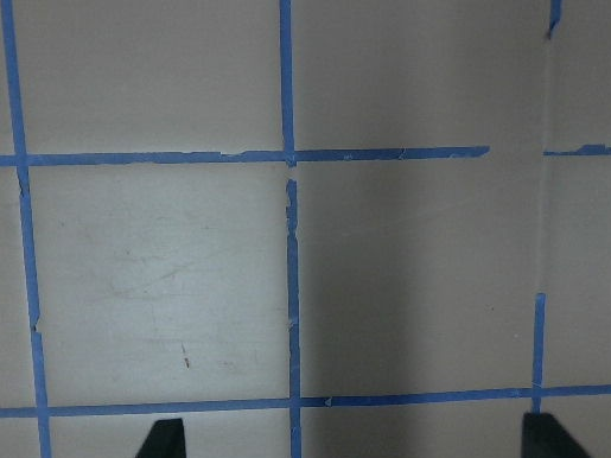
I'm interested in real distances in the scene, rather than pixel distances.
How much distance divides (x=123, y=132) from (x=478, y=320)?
0.379m

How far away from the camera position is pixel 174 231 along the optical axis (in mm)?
511

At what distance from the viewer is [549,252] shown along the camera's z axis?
53.1 cm

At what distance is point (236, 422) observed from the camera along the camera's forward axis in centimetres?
54.0

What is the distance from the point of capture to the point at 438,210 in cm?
52.0

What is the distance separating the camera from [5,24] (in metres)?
0.478

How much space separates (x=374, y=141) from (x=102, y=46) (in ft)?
0.839

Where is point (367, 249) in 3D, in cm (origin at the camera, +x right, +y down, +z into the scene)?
(5.9, 2.0, 52.2)

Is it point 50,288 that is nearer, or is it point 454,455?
point 50,288

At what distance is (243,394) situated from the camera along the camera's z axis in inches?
21.12

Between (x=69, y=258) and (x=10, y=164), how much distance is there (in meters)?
0.098

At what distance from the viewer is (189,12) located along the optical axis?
48.4cm

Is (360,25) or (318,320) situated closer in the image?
(360,25)

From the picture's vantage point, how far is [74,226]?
0.506 meters

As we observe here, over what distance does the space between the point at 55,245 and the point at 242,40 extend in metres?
0.253

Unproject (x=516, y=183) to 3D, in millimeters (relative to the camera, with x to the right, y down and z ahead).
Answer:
(200, -43, 520)

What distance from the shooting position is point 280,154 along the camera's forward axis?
506 mm

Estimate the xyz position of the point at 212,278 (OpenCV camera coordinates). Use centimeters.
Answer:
(-8.7, 4.6, 51.9)

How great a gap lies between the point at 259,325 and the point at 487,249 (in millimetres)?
230

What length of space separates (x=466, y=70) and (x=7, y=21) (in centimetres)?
40.9
